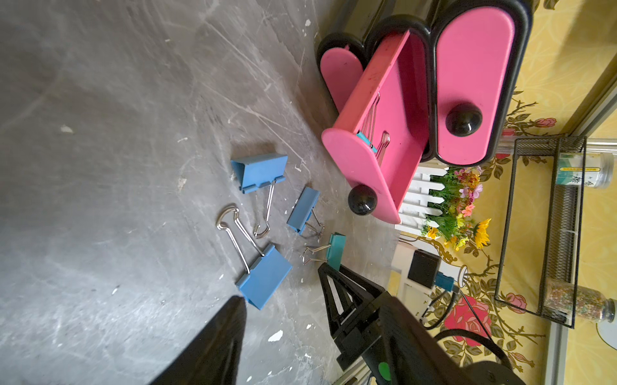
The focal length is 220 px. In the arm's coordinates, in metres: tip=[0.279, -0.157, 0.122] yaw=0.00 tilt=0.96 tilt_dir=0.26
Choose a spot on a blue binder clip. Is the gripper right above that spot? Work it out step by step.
Blue binder clip: pixel (260, 282)
Where the gripper would land: (185, 234)
Error right in the picture ≈ 0.055 m
Error up in the picture ≈ -0.067 m
Picture right, in the arm's axes = (cos(yaw), sin(yaw)) = (cos(0.00), sin(0.00)) = (1.000, 0.000)
Picture up, in the arm's axes = (-sin(yaw), cos(yaw)) = (0.000, 1.000)
Move = error right × picture right + error up × picture up = 0.055 × (1.000, 0.000) + (-0.067) × (0.000, 1.000) = (0.055, -0.067) m
Goal = tip + move = (0.279, -0.157) + (0.055, -0.067) = (0.334, -0.224) m
Distance to move = √(0.055² + (-0.067)²) = 0.087 m
Lined up (within 0.02 m)? 0.087 ≥ 0.02, so no
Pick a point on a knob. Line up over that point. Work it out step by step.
Knob: pixel (463, 119)
Where the gripper would land: (185, 234)
Error right in the picture ≈ 0.208 m
Error up in the picture ≈ 0.079 m
Picture right, in the arm's axes = (cos(yaw), sin(yaw)) = (cos(0.00), sin(0.00)) = (1.000, 0.000)
Picture up, in the arm's axes = (-sin(yaw), cos(yaw)) = (0.000, 1.000)
Move = error right × picture right + error up × picture up = 0.208 × (1.000, 0.000) + 0.079 × (0.000, 1.000) = (0.208, 0.079) m
Goal = tip + move = (0.279, -0.157) + (0.208, 0.079) = (0.487, -0.078) m
Distance to move = √(0.208² + 0.079²) = 0.222 m
Already lined up (within 0.02 m)? 0.222 ≥ 0.02, so no
